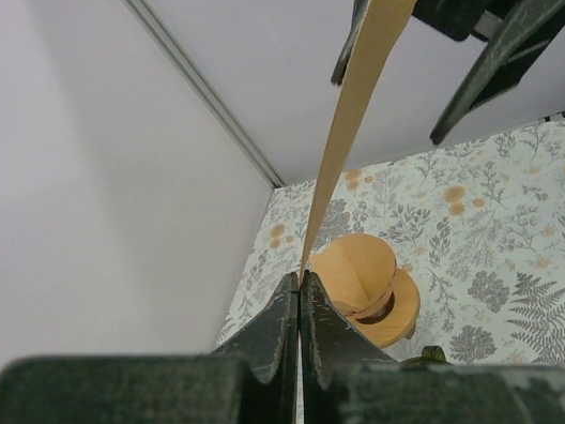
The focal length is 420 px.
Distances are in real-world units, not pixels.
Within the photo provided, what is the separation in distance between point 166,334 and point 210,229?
0.245 m

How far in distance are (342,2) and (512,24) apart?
68.8 centimetres

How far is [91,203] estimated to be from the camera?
708 mm

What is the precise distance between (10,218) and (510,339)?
0.713 meters

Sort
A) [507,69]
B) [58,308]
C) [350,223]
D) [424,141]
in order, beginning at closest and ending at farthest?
[507,69] → [58,308] → [350,223] → [424,141]

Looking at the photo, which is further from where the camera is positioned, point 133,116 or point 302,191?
point 302,191

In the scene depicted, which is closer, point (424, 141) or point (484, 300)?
point (484, 300)

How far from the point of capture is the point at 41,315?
0.608m

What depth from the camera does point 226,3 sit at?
0.832 meters

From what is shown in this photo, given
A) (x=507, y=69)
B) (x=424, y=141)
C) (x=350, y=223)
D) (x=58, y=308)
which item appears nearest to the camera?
(x=507, y=69)

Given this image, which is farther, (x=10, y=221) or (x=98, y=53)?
(x=98, y=53)

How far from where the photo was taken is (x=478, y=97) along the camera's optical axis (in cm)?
18.2

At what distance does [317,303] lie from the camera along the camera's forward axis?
0.369 ft

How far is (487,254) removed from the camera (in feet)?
2.132

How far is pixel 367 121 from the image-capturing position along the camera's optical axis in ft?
3.080

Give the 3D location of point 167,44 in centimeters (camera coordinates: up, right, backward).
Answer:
(35.1, -24.0, -90.6)

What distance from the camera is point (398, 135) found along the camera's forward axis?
94.2cm

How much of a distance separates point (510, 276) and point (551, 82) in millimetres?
423

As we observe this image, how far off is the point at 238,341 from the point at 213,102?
958 mm

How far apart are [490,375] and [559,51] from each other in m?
0.906

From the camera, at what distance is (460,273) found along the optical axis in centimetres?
65.4

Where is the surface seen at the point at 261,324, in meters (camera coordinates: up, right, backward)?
(-0.026, -0.005, -0.097)

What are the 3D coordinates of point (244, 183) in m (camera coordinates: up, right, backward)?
(0.069, -0.093, -1.055)
